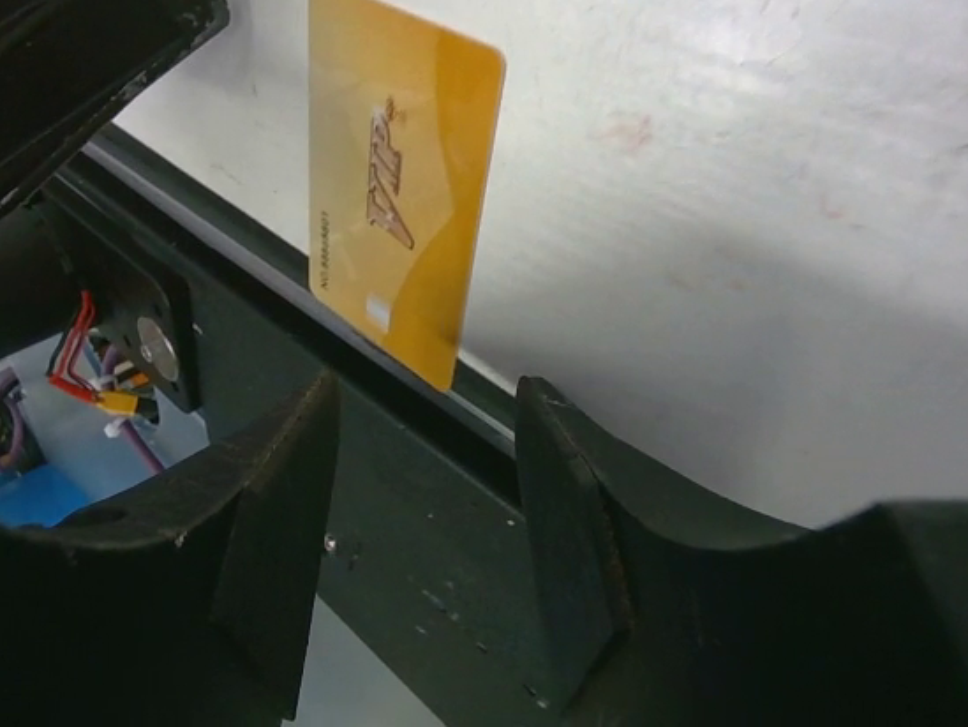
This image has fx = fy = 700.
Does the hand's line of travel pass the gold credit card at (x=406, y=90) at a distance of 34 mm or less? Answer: no
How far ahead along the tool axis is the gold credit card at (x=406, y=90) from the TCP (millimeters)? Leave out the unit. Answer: 42
